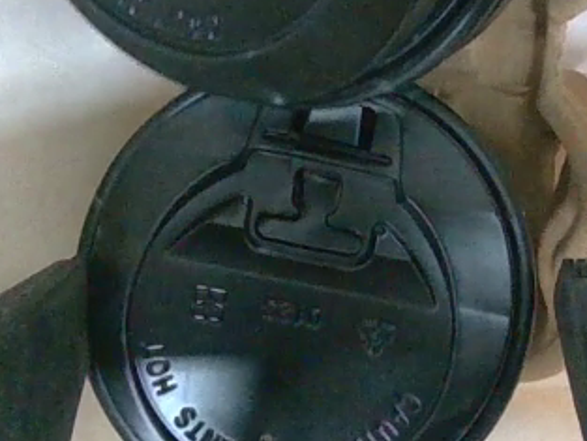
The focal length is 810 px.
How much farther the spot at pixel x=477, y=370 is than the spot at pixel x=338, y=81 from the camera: 23 mm.
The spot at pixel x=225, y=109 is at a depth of 138 mm.
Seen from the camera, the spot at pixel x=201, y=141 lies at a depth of 139 mm.
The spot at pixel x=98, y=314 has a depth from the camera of 145 mm.
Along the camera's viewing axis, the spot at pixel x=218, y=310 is 139 mm out.
